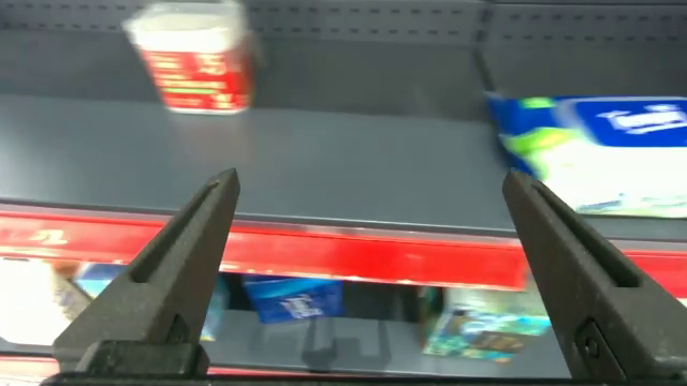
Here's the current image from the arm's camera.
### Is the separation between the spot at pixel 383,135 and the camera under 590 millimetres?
Yes

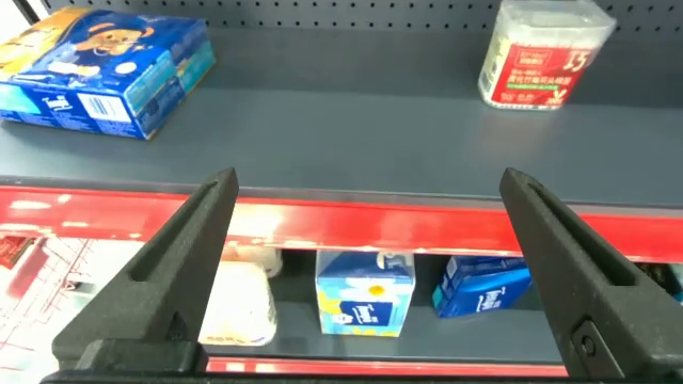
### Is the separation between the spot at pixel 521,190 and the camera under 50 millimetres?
No

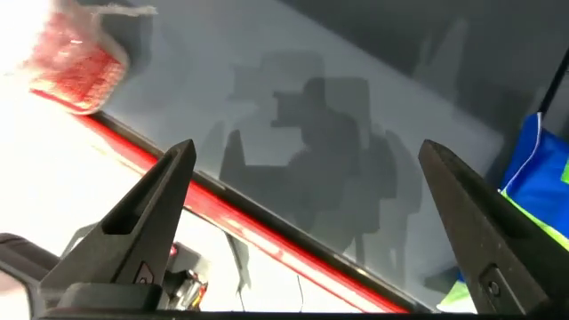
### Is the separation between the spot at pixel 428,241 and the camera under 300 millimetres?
Yes

